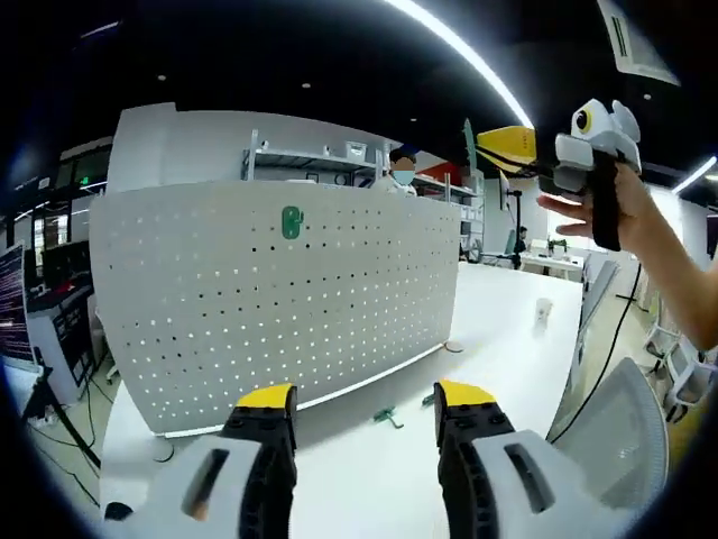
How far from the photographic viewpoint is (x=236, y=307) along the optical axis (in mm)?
276

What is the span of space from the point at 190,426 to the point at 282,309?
0.858 feet

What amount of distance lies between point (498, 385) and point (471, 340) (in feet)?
0.720

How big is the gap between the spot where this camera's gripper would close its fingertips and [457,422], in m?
0.067

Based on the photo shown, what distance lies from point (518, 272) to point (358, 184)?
97.13 inches

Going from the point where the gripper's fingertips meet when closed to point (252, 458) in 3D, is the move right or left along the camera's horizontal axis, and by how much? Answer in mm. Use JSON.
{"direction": "left", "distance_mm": 30}

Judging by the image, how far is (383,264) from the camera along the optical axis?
414 millimetres

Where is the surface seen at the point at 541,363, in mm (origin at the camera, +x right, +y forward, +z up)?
(450, 445, -225)

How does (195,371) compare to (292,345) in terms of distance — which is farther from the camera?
(292,345)

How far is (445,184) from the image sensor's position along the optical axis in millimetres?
3482

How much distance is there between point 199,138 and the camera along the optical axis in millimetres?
1887

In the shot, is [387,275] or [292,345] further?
[387,275]

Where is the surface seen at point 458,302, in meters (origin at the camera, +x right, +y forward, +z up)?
(0.401, 0.948, -0.119)

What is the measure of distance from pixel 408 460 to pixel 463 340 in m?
0.427

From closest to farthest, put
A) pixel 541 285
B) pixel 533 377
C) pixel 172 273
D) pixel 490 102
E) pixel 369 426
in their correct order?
pixel 172 273 < pixel 369 426 < pixel 533 377 < pixel 541 285 < pixel 490 102

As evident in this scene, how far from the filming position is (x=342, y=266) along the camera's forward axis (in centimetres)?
36.5

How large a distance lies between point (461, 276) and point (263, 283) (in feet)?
4.559

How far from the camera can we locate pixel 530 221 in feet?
14.455

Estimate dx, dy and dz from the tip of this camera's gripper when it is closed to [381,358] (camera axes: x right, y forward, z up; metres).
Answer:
(0.039, 0.334, -0.120)

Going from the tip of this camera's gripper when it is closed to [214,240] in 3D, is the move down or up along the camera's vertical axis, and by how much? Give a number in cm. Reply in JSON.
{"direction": "up", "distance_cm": 9.1}

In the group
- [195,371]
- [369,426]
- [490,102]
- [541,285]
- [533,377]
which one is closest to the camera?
[195,371]

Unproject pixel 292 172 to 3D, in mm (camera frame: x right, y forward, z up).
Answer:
(-893, 2673, 1273)

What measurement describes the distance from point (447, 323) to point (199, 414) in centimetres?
58.7

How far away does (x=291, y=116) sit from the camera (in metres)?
2.494

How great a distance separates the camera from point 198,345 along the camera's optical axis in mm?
248

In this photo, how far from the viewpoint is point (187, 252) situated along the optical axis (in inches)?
8.95
